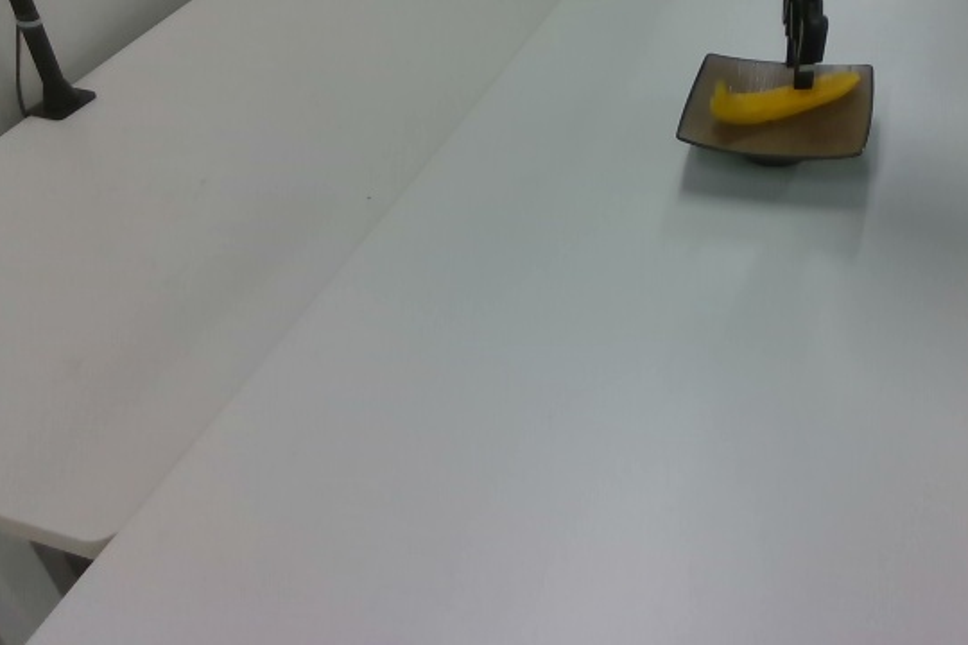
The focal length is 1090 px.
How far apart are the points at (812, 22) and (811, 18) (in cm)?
0.6
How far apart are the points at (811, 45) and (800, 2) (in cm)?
5.1
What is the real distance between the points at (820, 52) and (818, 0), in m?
0.057
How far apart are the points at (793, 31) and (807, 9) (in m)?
0.034
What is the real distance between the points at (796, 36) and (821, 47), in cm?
3.7
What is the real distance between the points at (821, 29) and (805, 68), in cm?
7.1
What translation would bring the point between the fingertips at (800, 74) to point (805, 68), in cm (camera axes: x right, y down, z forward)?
-0.4, 0.0, -4.5
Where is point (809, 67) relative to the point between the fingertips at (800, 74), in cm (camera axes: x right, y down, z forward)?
0.0, -0.2, -4.7
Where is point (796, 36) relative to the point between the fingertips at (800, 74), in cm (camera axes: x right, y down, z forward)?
-1.8, -3.5, -6.3
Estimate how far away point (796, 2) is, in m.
1.229
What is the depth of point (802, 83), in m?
1.265
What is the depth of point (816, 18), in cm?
119.4
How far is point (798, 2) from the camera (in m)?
1.228
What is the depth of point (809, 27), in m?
1.193
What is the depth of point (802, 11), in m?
1.214
